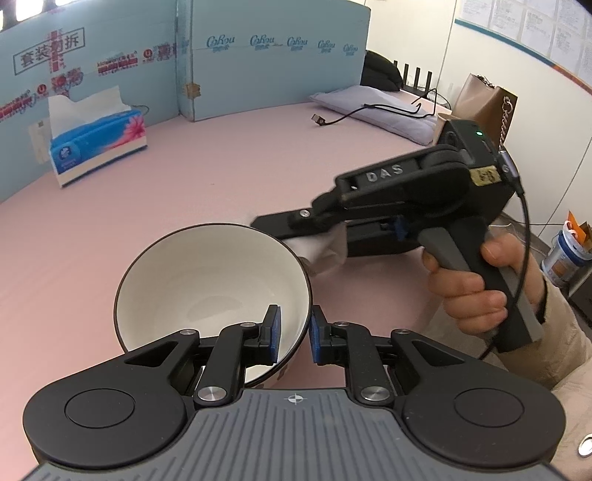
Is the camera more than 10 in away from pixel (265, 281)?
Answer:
No.
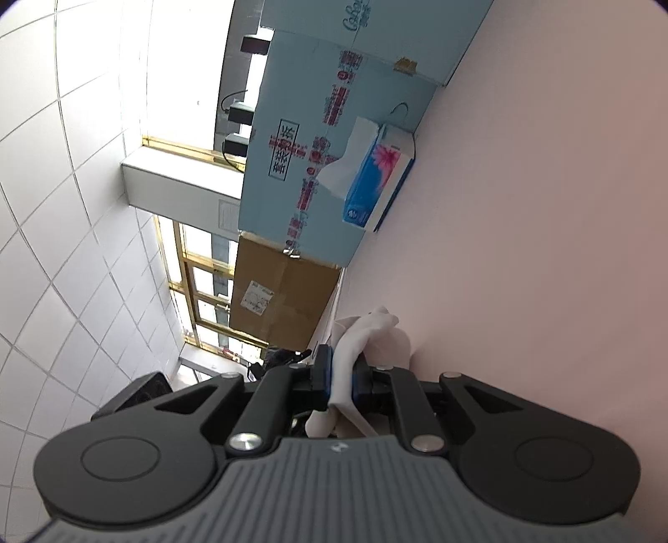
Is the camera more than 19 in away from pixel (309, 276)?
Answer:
Yes.
